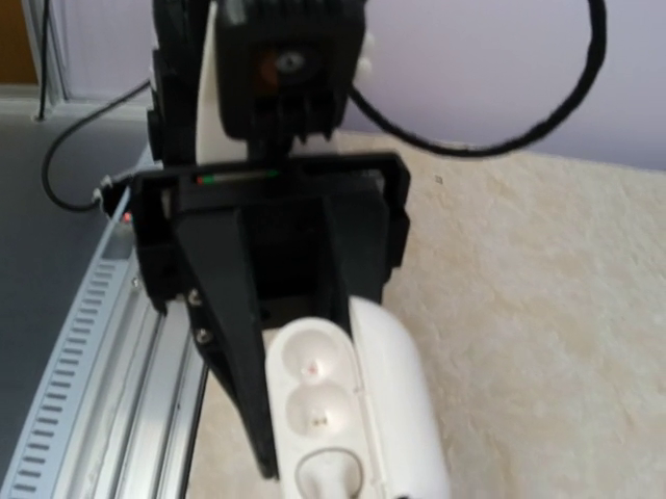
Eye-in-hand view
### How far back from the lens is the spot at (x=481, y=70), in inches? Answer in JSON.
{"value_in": 26.6}

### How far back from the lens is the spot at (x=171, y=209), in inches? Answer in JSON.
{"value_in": 6.8}

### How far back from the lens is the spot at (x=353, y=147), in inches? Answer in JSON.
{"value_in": 26.4}

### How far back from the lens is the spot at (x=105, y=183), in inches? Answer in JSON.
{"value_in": 22.0}

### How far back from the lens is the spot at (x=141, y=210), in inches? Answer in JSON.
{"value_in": 6.8}

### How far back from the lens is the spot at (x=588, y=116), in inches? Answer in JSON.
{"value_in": 28.3}

